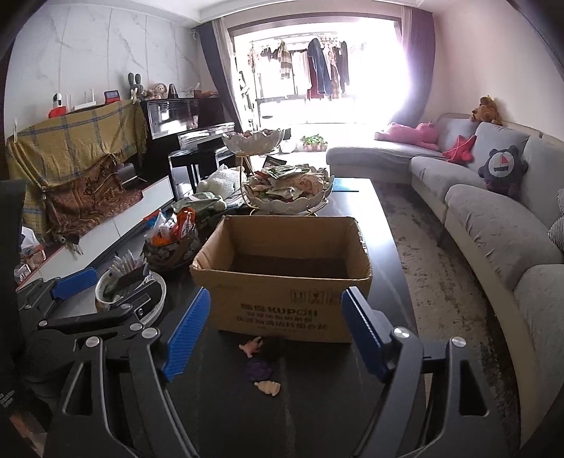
Taking depth into account, what's the distance between the surface at (320, 234) and the surface at (232, 75)?
280 cm

distance camera the surface at (386, 131)
191 cm

closer one? the surface at (157, 179) / the surface at (194, 98)
the surface at (157, 179)

Next: the surface at (421, 195) or the surface at (320, 234), which is closer to the camera?
the surface at (320, 234)

Let me know the depth of the surface at (232, 75).
223 cm

Next, the distance between the surface at (421, 195) and the surface at (431, 101).
156 cm

What depth does the camera see the surface at (431, 101) at?
176 cm

